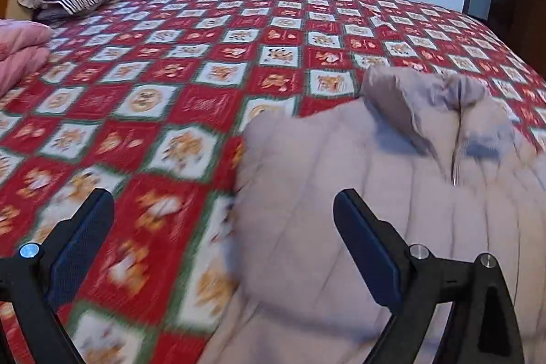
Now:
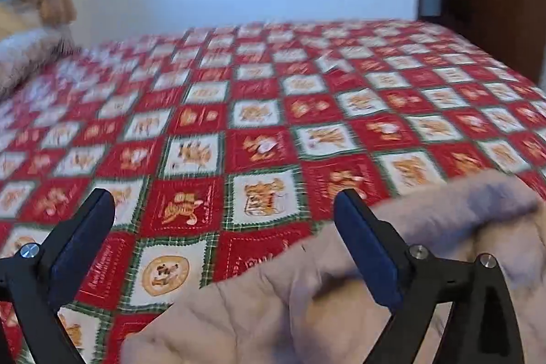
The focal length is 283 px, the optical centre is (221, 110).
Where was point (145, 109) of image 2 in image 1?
[237, 27]
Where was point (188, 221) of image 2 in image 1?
[281, 88]
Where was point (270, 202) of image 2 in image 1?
[336, 86]
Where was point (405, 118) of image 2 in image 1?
[432, 65]
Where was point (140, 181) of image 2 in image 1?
[242, 64]
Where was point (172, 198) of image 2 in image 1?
[268, 75]
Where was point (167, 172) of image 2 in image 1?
[263, 62]
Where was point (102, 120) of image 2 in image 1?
[201, 29]
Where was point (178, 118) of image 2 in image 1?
[266, 34]
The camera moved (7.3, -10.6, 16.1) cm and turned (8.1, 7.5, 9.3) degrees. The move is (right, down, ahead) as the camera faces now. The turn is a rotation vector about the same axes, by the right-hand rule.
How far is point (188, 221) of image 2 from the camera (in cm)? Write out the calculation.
In image 1: (281, 88)
Lens distortion: too large to triangulate
Depth ≈ 29.9 cm
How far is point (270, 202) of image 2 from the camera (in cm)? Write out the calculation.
In image 1: (336, 86)
Lens distortion: too large to triangulate
Depth ≈ 30.7 cm
